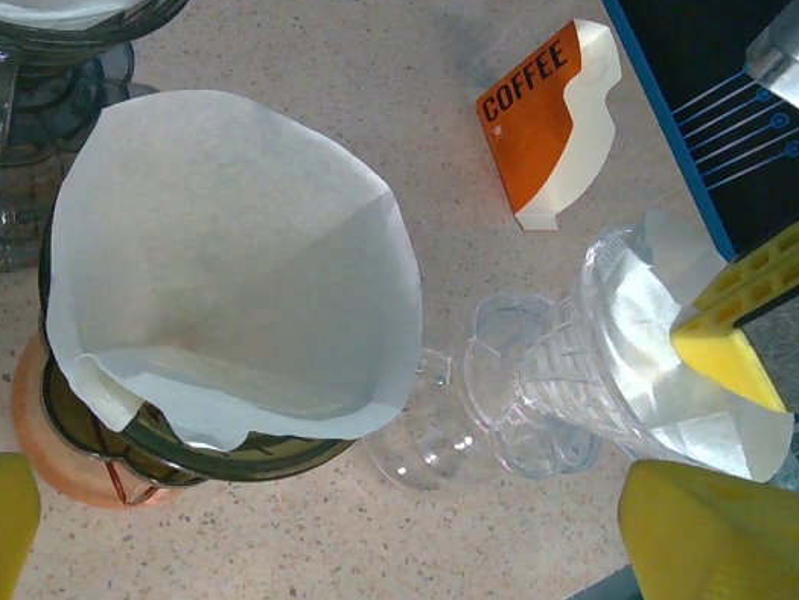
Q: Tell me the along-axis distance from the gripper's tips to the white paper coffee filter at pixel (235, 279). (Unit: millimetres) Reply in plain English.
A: The forward distance from the fingertips along the gripper's pointing direction to the white paper coffee filter at pixel (235, 279) is 115 mm.
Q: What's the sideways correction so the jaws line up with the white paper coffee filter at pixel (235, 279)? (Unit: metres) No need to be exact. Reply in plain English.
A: The lateral offset of the white paper coffee filter at pixel (235, 279) from the gripper fingertips is 0.03 m left.
